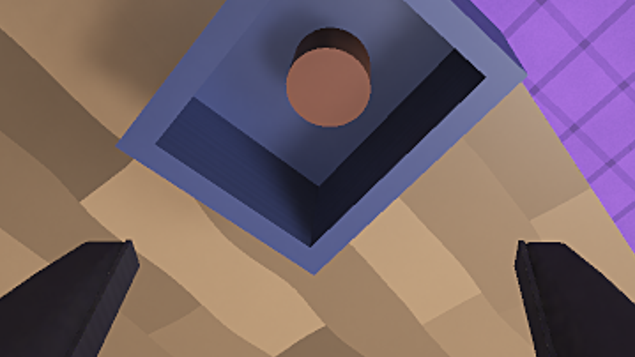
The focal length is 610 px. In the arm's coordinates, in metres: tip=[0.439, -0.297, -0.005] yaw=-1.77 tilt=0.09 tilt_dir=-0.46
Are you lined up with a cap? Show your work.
Cap: pixel (329, 78)
Going straight down, the gripper lands at: (343, 79)
Error right in the picture ≈ -0.004 m
Error up in the picture ≈ 0.000 m
Picture right, in the arm's axes = (cos(yaw), sin(yaw)) = (cos(-1.77), sin(-1.77)) = (-0.198, -0.980)
Picture up, in the arm's axes = (-sin(yaw), cos(yaw)) = (0.980, -0.198)
Move = error right × picture right + error up × picture up = -0.004 × (-0.198, -0.980) + 0.000 × (0.980, -0.198) = (0.001, 0.004) m
Goal = tip + move = (0.439, -0.297) + (0.001, 0.004) = (0.440, -0.293) m
Distance to move = √(0.001² + 0.004²) = 0.004 m
Lined up (within 0.02 m)? 0.004 < 0.02, so yes
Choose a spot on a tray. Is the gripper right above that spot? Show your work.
Tray: pixel (251, 113)
Going straight down, the gripper lands at: (343, 79)
Error right in the picture ≈ -0.033 m
Error up in the picture ≈ -0.020 m
Picture right, in the arm's axes = (cos(yaw), sin(yaw)) = (cos(-1.77), sin(-1.77)) = (-0.198, -0.980)
Picture up, in the arm's axes = (-sin(yaw), cos(yaw)) = (0.980, -0.198)
Move = error right × picture right + error up × picture up = -0.033 × (-0.198, -0.980) + (-0.020) × (0.980, -0.198) = (-0.013, 0.036) m
Goal = tip + move = (0.439, -0.297) + (-0.013, 0.036) = (0.426, -0.261) m
Distance to move = √((-0.013)² + 0.036²) = 0.038 m
Lined up (within 0.02 m)? 0.038 ≥ 0.02, so no
